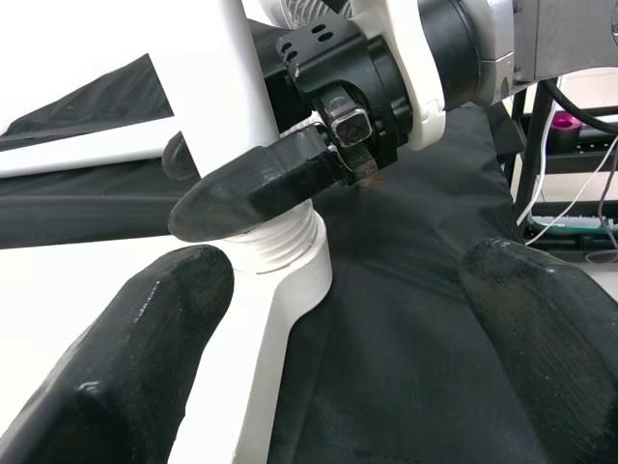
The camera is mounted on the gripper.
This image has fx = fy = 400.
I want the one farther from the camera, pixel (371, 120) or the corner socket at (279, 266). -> corner socket at (279, 266)
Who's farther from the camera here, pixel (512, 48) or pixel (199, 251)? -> pixel (512, 48)
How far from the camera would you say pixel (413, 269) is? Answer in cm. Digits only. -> 20.0
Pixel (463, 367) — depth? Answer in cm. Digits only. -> 15.6
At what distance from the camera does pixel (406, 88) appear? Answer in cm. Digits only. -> 12.7
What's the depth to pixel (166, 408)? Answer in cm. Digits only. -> 6.4
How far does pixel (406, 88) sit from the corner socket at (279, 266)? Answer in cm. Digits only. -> 8.9
